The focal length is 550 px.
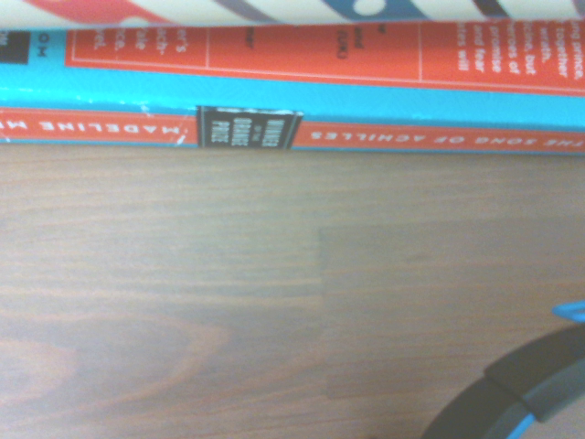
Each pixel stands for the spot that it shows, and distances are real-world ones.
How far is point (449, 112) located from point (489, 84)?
0.039ft

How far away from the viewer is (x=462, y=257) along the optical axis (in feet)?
0.505

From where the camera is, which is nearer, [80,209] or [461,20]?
[461,20]

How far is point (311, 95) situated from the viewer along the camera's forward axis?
122mm

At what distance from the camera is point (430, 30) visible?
0.128 m

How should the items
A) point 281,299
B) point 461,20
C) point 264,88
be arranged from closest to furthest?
point 461,20, point 264,88, point 281,299

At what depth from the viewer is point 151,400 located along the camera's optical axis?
13.9 cm

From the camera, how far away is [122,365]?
0.454 ft

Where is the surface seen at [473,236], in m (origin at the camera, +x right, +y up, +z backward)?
(0.050, -0.006, -0.155)

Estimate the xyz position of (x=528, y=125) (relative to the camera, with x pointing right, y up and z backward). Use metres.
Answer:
(0.055, 0.021, -0.132)

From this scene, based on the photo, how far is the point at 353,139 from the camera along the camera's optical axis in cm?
13.7

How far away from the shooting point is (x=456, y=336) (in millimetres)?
151

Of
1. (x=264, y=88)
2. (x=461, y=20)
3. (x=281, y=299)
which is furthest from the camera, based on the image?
(x=281, y=299)

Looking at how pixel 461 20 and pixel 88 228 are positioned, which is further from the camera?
pixel 88 228

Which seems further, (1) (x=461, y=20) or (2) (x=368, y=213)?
(2) (x=368, y=213)

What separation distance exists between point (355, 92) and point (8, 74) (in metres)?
0.072

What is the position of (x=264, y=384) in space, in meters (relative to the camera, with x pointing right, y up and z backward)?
(-0.007, -0.044, -0.143)

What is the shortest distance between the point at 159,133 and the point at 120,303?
44 mm

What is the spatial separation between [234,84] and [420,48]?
0.142ft

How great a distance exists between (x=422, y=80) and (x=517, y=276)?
6.5cm

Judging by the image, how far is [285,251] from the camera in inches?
5.79

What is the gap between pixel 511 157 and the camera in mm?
159
